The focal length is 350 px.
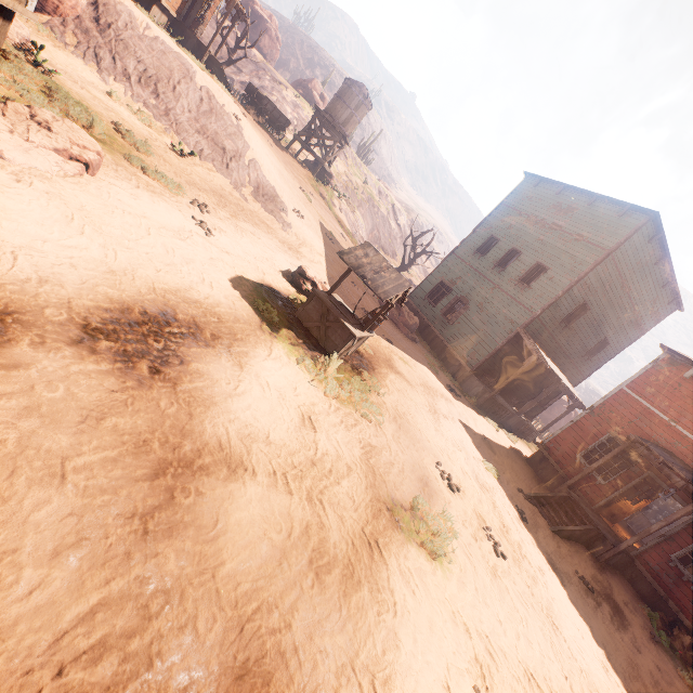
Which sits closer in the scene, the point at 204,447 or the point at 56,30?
the point at 204,447

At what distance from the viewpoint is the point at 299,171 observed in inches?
941

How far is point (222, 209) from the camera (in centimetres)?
1047

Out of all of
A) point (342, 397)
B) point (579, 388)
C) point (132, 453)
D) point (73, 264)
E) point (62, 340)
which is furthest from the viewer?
point (579, 388)

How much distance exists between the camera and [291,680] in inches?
98.3

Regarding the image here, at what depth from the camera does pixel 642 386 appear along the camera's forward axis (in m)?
13.6

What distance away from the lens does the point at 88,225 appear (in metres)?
4.91

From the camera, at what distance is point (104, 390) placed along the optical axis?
3.21 m

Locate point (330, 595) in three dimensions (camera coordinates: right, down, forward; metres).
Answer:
(-0.15, 2.32, 3.24)

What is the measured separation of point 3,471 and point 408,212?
217 ft

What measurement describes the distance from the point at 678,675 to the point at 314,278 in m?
12.9

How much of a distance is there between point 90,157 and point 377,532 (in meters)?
7.46

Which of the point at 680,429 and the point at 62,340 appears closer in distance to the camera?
the point at 62,340

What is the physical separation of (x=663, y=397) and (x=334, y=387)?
44.8 ft

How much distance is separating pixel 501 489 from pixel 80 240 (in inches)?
422

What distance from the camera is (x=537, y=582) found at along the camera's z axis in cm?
680

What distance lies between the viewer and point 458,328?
19.6 m

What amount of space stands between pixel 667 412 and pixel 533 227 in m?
11.0

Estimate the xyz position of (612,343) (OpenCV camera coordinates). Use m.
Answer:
(15.24, -0.16, 19.86)

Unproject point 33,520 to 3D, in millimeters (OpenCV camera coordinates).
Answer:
(-1975, 1095, 2184)

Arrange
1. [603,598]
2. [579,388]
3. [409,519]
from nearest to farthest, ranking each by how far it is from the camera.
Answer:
[409,519], [603,598], [579,388]

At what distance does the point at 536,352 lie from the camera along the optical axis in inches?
623

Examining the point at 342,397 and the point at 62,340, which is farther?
the point at 342,397
